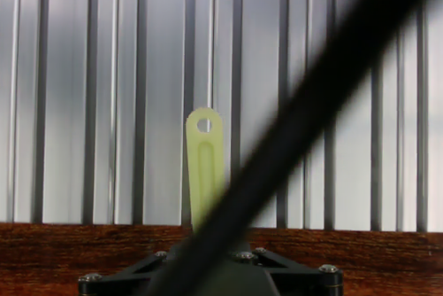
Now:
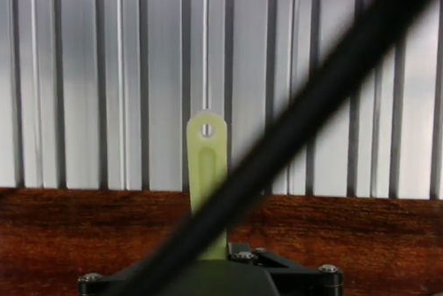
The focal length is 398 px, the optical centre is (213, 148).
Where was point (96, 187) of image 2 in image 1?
[78, 221]
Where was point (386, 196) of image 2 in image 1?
[414, 230]
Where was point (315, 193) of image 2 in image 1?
[335, 227]
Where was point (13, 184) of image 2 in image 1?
out of view
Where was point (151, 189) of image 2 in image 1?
[144, 223]
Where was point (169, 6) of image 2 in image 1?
[168, 10]
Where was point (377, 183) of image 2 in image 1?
[403, 216]
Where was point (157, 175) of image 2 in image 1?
[152, 208]
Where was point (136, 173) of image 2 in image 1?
[127, 206]
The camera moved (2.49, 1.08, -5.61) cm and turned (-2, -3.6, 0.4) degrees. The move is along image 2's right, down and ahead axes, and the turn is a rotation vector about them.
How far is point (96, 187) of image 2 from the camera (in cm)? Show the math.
Same point in image 1: (78, 221)
Lens distortion: small
Corrected for the turn = (78, 221) rotated by (2, 3.6, -0.4) degrees = (106, 206)
Disparity in y = 206 - 187 = 19 px
Pixels from centre = 206 - 148 = 58 px
Depth = (focal length * move down - pixels from centre * move ahead) / disparity = (398 * 1.08 - 58 * (-5.61)) / 19 = (429.84 - (-325.38)) / 19 = 755.22 / 19 = 39.7 cm
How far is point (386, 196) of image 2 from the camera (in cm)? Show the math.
Same point in image 1: (414, 230)
Lens distortion: small
Corrected for the turn = (414, 230) rotated by (2, 3.6, -0.4) degrees = (446, 217)
Disparity in x = 446 - 386 = 60 px
Pixels from centre = 446 - 213 = 233 px
Depth = (focal length * move right - pixels from centre * move ahead) / disparity = (398 * 2.49 - 233 * (-5.61)) / 60 = (991.02 - (-1307.13)) / 60 = 2298.15 / 60 = 38.3 cm
